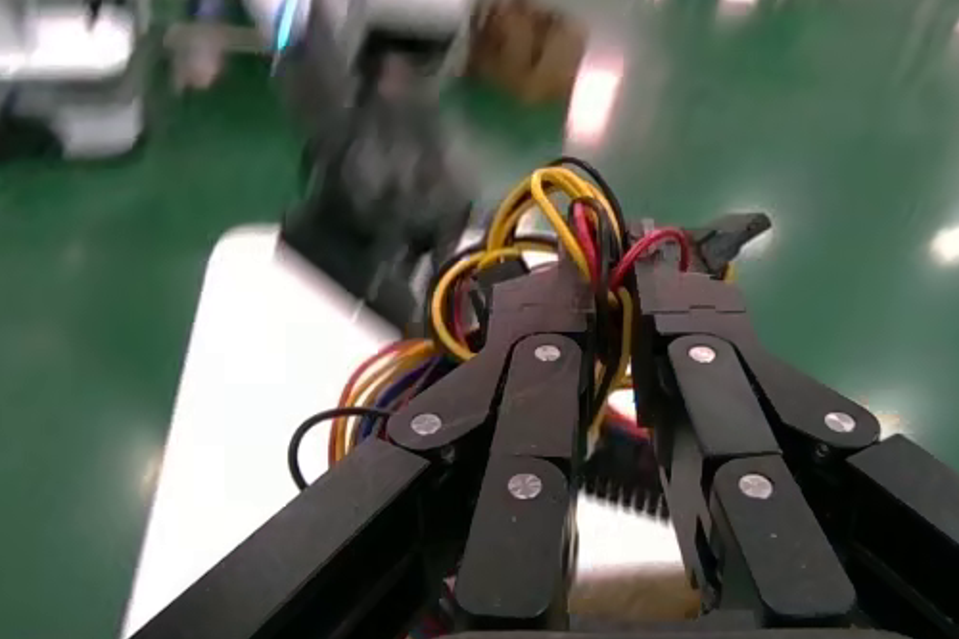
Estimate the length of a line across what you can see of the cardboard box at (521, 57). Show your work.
True size ≈ 36.7 cm
Edge pixels: (507, 91), (545, 4)
Apparent size = √((545 - 507)² + (91 - 4)²) = 95 px
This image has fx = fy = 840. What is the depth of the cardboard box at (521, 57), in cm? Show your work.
Depth = focal length × true size / apparent size = 840 × 36.7 / 95 = 324.5 cm
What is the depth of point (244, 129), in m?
2.809
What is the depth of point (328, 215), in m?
0.386
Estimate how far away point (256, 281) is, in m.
1.055
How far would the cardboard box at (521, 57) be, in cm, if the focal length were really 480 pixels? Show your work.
Depth = focal length × true size / apparent size = 480 × 36.7 / 95 = 185.4 cm
